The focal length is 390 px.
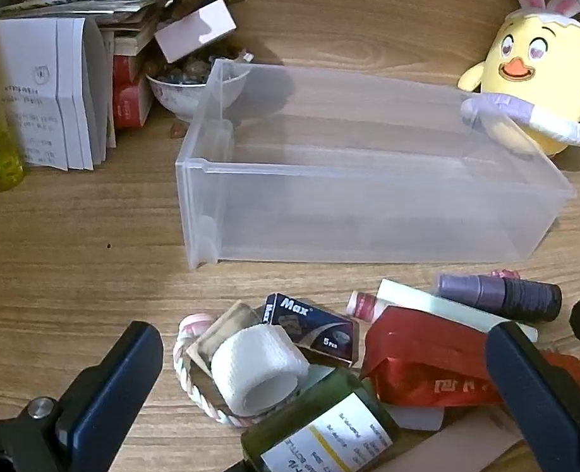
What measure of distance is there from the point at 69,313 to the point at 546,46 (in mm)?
478

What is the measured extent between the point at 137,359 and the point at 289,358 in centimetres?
7.4

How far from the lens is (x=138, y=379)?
9.3cm

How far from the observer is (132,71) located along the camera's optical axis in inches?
11.96

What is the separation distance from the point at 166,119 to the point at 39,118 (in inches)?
5.49

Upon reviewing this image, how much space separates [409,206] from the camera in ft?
0.71

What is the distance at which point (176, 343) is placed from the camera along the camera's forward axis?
183 mm

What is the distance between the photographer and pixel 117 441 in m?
0.08

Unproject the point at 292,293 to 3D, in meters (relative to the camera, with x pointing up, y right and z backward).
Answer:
(-0.034, 0.001, -0.231)

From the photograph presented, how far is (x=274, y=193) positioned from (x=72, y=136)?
0.19 metres

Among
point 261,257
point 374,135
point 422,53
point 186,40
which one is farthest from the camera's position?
point 422,53

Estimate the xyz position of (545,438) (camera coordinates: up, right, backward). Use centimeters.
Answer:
(-4.6, 5.5, -6.3)

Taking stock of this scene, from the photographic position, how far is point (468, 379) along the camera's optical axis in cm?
15.4

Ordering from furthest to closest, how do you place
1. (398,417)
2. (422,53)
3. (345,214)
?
(422,53), (345,214), (398,417)

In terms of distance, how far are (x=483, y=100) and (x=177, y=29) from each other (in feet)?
0.97

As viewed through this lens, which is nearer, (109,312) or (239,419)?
(239,419)

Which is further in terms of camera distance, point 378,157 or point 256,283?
point 378,157

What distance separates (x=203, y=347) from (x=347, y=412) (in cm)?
8.1

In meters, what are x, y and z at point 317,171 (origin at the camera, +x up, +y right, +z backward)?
(0.033, 0.014, -0.195)

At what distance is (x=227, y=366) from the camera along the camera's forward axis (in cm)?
15.4

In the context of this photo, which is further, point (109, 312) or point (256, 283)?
point (256, 283)

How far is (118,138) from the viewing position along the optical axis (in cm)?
34.1

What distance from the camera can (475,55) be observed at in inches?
16.89
